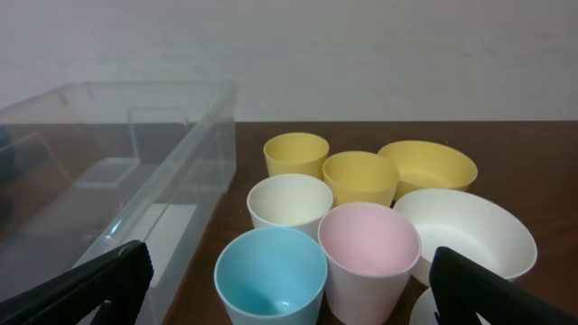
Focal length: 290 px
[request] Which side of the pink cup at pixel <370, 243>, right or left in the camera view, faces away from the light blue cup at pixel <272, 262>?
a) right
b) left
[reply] a
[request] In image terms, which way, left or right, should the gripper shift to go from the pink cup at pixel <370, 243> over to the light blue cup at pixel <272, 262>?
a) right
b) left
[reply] b
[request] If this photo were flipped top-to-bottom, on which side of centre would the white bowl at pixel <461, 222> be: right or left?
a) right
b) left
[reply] a
